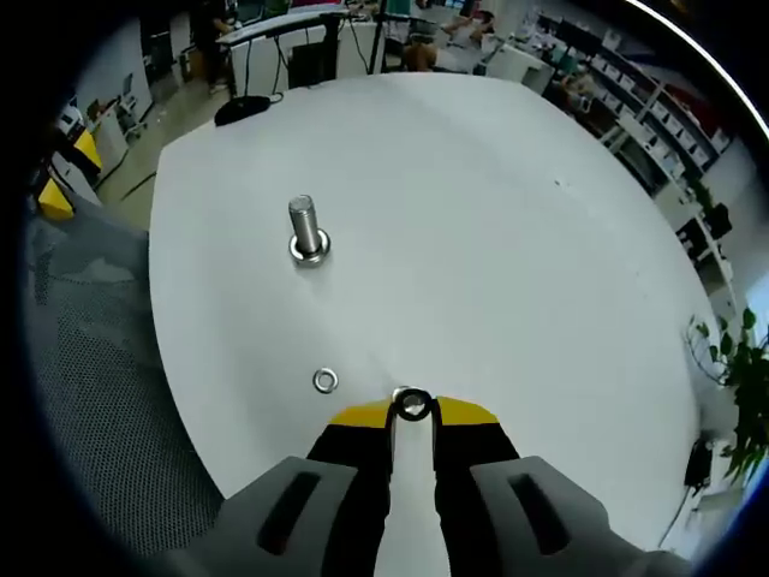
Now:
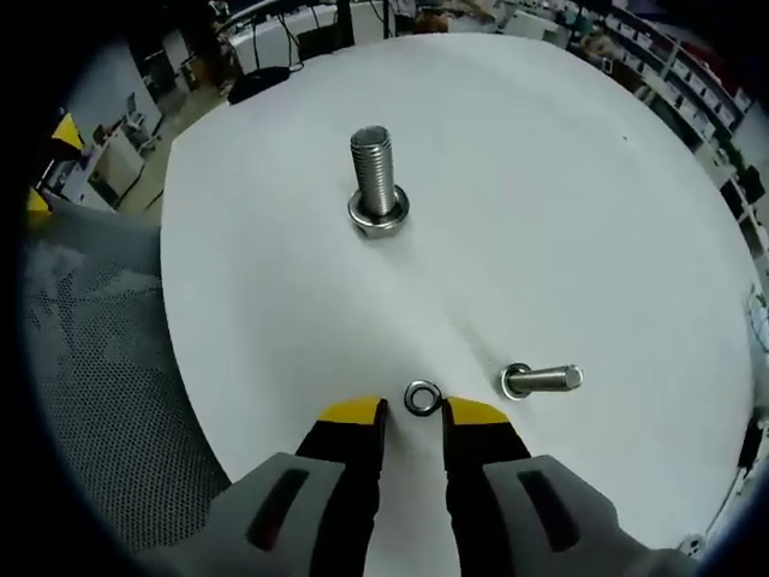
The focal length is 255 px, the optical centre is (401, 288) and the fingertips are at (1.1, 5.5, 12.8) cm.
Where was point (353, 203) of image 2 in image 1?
[292, 242]
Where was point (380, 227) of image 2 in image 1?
[309, 261]
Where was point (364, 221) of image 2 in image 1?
[298, 256]
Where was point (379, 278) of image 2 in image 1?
[306, 301]
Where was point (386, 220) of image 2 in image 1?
[314, 255]
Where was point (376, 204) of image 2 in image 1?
[307, 245]
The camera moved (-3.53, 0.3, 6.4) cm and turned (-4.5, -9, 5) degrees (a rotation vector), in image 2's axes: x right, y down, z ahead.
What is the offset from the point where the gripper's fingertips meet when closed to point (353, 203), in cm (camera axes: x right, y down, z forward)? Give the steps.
Same point in image 1: (292, 242)
Lens distortion: small
Corrected for the turn = (292, 242) rotated by (4.5, 9, -5) degrees = (331, 232)
Disparity in y = 232 − 203 = 29 px
Pixels from centre = 232 − 288 = -56 px
Depth = (focal length × move down − pixels from centre × move ahead) / disparity = (255 × 0.3 − (-56) × 6.4) / 29 = (76.5 − (-358.4)) / 29 = 434.9 / 29 = 15.0 cm
Right of the camera ≈ -3.0 cm
Down from the camera ≈ -5.2 cm
From the fingertips = (right, down, depth) − fingertips = (-3.0, -5.2, 15.0) − (1.1, 5.5, 12.8) = (-4.1, -10.7, 2.2) cm
If I closed now, would that point be between the fingertips? no
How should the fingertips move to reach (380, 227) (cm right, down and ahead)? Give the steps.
Same point in image 1: (309, 261)
Lens distortion: too large to triangulate
Depth by eye ≈ 14.8 cm
Right of the camera = (x − centre x) × depth / focal length = (380 − 401) × 14.8 / 255 = -1.2 cm
Down from the camera = (y − centre y) × depth / focal length = (227 − 288) × 14.8 / 255 = -3.5 cm
From the fingertips = (right, down, depth) − fingertips = (-1.2, -3.5, 14.8) − (1.1, 5.5, 12.8) = (-2.3, -9.0, 2.0) cm
If I closed now, would that point be between the fingertips? no
